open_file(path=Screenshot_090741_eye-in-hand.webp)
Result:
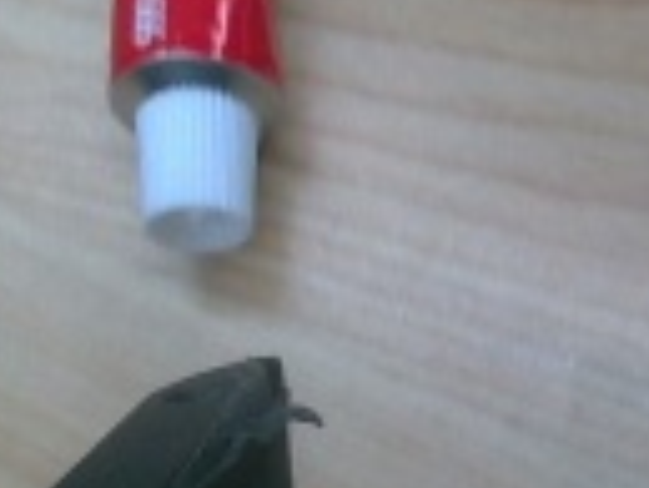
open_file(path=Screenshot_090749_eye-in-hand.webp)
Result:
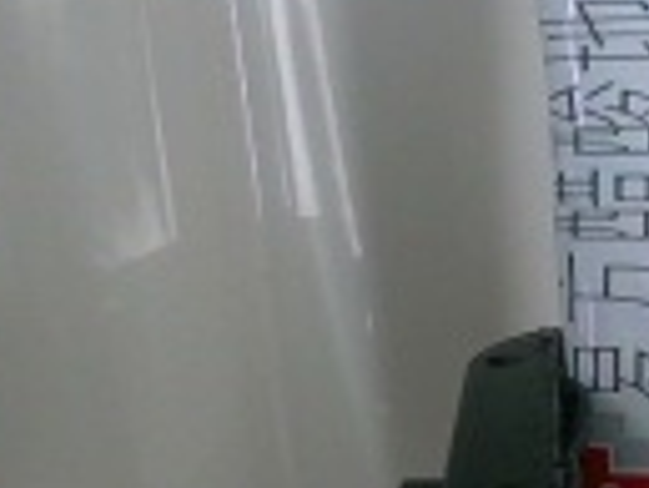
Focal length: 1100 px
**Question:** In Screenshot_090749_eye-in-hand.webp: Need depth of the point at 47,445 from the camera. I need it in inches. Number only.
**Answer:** 9.4

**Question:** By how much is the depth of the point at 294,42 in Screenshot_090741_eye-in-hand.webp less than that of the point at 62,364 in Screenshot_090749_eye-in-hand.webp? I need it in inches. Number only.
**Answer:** 2.7

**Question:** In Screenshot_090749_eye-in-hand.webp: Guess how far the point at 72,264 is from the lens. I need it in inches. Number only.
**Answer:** 9.3

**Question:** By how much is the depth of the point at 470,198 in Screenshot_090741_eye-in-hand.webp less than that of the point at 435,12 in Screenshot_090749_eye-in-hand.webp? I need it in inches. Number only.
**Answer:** 2.7

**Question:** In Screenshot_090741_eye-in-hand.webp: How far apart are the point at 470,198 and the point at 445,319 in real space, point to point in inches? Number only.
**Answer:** 0.7

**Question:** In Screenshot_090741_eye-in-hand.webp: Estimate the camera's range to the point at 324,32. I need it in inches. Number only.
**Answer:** 6.6

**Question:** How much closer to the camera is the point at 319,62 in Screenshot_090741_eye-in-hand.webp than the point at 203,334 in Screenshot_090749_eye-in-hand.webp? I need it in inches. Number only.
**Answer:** 2.6

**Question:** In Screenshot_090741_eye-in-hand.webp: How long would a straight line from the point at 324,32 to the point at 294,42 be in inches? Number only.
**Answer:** 0.2

